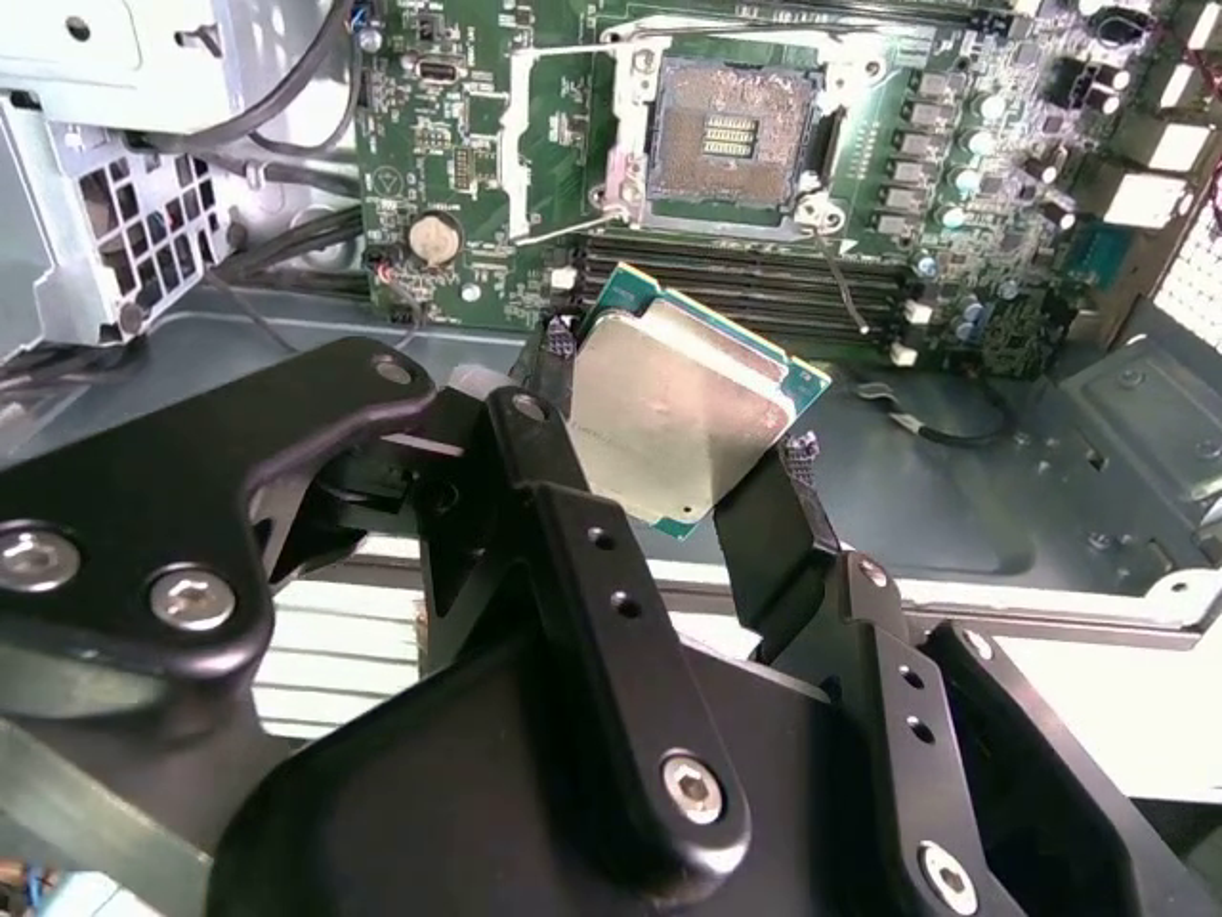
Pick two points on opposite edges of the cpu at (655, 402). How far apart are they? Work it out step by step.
Real size ≈ 4.4 cm
Edges: (574, 356), (757, 460)
Apparent size = √((757 − 574)² + (460 − 356)²) = 210 px
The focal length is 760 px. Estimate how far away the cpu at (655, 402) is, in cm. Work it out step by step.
Distance from the camera = focal length × real size / apparent size = 760 × 4.4 / 210 = 15.9 cm
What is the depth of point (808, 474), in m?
0.148
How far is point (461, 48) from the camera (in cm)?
27.2
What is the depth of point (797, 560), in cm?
13.7
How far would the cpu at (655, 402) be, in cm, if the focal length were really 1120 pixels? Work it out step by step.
Distance from the camera = focal length × real size / apparent size = 1120 × 4.4 / 210 = 23.5 cm
